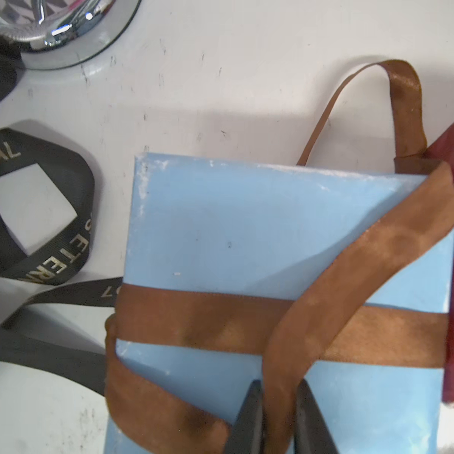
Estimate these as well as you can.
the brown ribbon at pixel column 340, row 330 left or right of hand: Right
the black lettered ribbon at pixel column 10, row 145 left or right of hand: Left
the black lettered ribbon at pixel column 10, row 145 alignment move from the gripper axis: Left 6.9 inches / up 2.4 inches
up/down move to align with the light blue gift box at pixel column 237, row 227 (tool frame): Up 1.8 inches
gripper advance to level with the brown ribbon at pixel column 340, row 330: 0.3 inches
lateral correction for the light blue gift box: Left 0.3 inches
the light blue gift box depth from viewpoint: 4.0 inches
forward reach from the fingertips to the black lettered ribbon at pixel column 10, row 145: 4.9 inches
